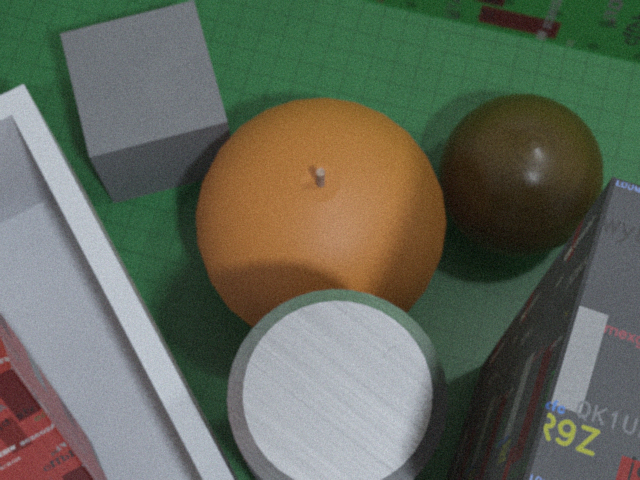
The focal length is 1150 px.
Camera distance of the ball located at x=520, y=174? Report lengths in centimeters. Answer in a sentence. It's roughly 37.4 cm from the lens.
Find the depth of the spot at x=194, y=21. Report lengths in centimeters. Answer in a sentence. The depth is 39.8 cm.
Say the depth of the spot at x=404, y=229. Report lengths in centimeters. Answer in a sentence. The depth is 35.5 cm.
